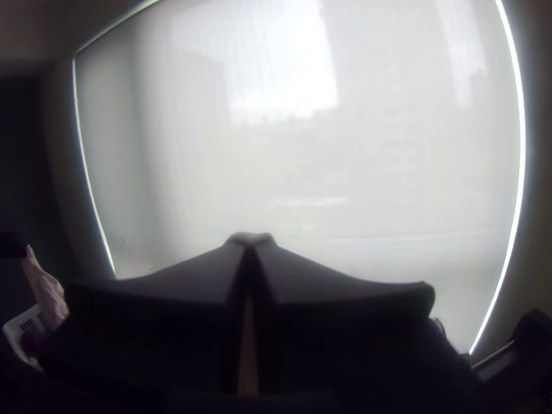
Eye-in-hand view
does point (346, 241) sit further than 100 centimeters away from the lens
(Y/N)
N
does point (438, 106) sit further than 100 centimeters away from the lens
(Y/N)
N
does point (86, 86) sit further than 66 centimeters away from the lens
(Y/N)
Y
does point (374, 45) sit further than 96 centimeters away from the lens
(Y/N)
N
